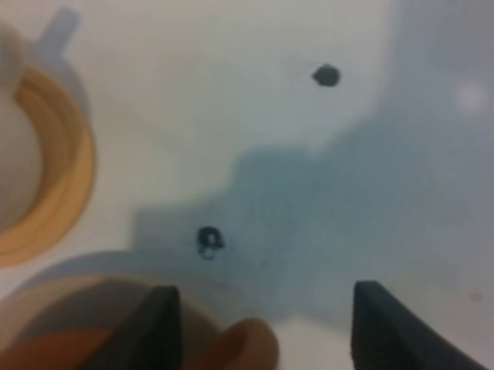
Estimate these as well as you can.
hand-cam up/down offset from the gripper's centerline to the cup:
Up 3 cm.
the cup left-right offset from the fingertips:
Left 7 cm.
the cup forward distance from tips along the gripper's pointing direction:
3 cm.
